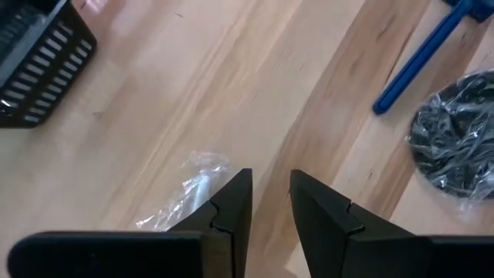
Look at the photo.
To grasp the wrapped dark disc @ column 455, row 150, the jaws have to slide right.
